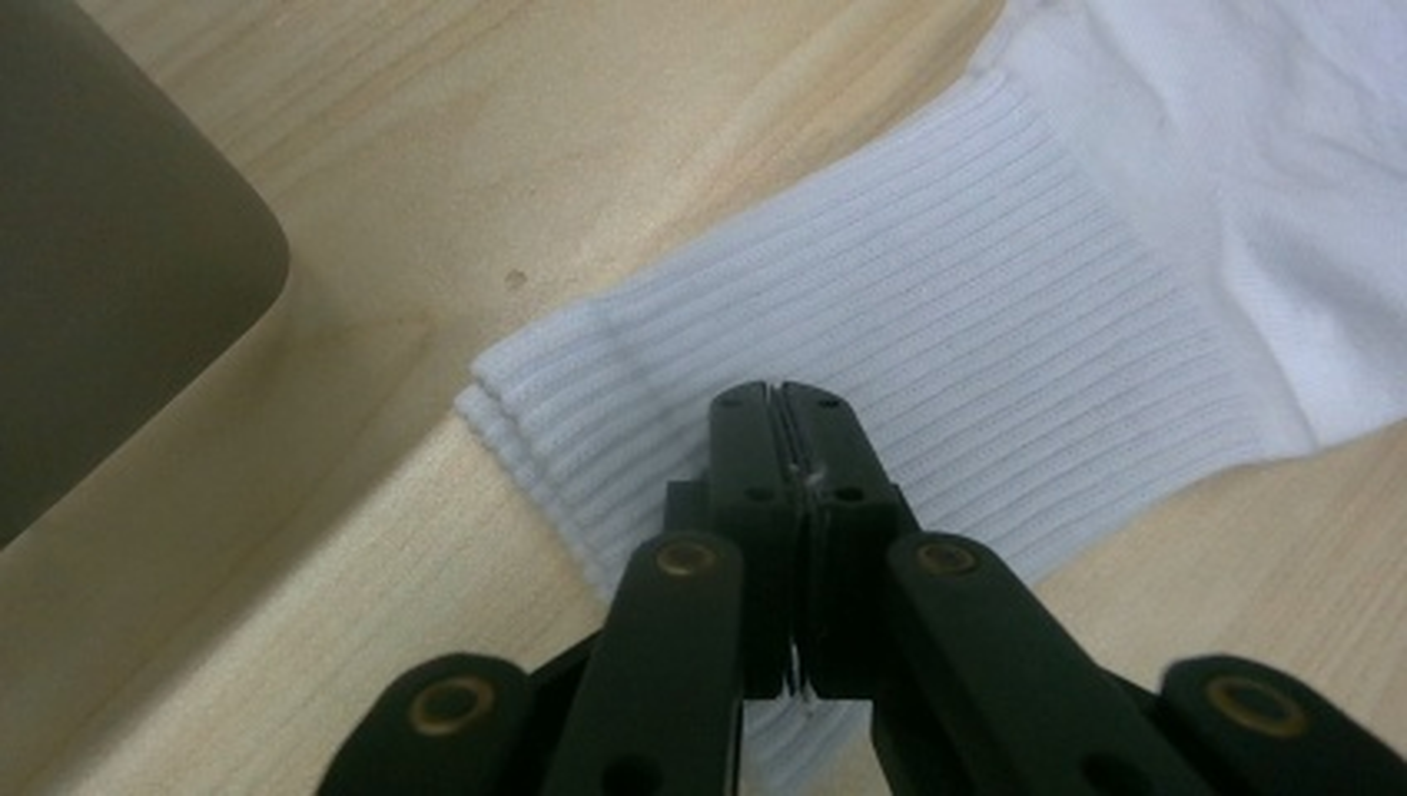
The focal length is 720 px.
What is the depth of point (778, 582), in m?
0.070
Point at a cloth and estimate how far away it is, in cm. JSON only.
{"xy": [1083, 280], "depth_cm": 12.0}
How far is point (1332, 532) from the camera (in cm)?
12.9
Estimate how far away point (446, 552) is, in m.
0.109
